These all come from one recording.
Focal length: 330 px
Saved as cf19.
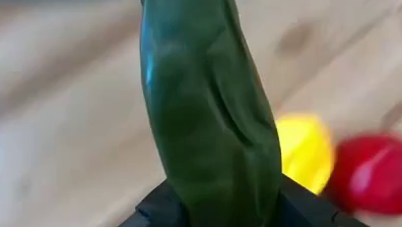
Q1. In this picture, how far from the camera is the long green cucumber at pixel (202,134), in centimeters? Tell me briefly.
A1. About 7.5 cm from the camera.

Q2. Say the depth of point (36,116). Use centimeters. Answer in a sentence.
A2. Its depth is about 20.1 cm.

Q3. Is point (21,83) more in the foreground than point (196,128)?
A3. no

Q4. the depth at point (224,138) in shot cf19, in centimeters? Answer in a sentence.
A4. I'd say 7.6 cm.

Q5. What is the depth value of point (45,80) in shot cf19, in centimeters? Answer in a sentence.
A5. The depth is 20.1 cm.

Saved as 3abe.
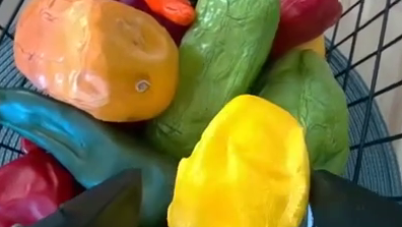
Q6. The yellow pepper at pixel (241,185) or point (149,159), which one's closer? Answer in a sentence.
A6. The yellow pepper at pixel (241,185) is nearer the lens.

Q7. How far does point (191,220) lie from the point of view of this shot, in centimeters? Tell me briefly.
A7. About 11.0 cm from the camera.

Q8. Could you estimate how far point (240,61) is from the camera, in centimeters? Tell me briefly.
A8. 15.6 cm from the camera.

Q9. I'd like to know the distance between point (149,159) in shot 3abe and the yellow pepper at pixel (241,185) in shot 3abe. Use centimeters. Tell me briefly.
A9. roughly 5.2 cm

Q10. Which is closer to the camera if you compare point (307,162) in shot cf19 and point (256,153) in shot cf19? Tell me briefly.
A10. Point (256,153) in shot cf19, I think.

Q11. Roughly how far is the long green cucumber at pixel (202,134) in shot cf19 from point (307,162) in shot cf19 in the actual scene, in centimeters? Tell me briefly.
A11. About 15.0 cm, straight-line.

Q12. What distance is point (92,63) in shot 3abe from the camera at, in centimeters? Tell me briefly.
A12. Roughly 12.7 cm.

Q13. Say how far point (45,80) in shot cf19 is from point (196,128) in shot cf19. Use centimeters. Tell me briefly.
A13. Around 15.9 cm.

